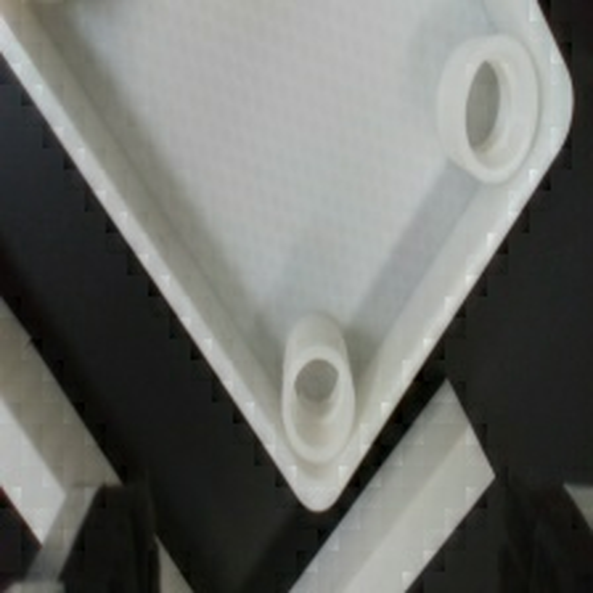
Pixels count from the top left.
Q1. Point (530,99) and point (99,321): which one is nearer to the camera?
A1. Point (530,99)

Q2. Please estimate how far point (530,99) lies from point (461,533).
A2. Approx. 0.136m

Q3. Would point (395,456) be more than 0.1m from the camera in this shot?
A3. Yep

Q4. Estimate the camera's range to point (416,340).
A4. Approx. 0.180m

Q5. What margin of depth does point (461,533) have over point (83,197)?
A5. Approx. 0.037m

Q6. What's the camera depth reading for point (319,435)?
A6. Approx. 0.190m

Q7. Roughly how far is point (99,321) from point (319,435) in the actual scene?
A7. Approx. 0.111m

